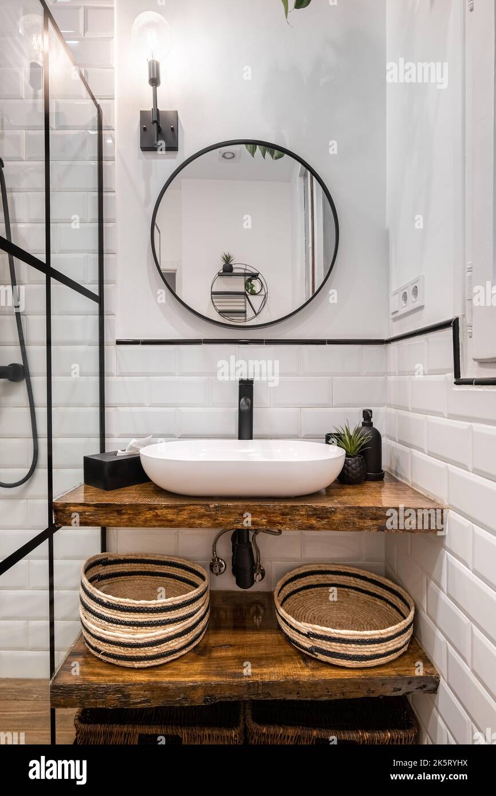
Query: Would you say the wooden countertop shelf seen at (260, 511) or the round woven basket seen at (344, 614) is farther from the camera? Reply in plain English.
Result: The round woven basket, by depth.
Query: Along the viewing direction, how far away is the black tissue box (centimeters)? Reply in plain English.
Result: Depth: 139 cm.
Query: Compare the point at (242, 113) with the wicker basket under shelf seen at (161, 726): which one is closer to the camera? Reply in plain English.
Result: Looks like the wicker basket under shelf seen at (161, 726).
Query: Estimate the distance between the camera and the wooden lower shelf seen at (228, 668). Answer in centimeters. Reply in plain English.
Result: I'd estimate 131 cm.
Query: What's the range from the camera to the black soap dispenser (centimeters)? Reply in plain English.
Result: About 150 cm from the camera.
Query: Which is farther away in this picture, the point at (94, 53) or the point at (196, 497)? Reply in plain English.
Result: The point at (94, 53) lies farther out.
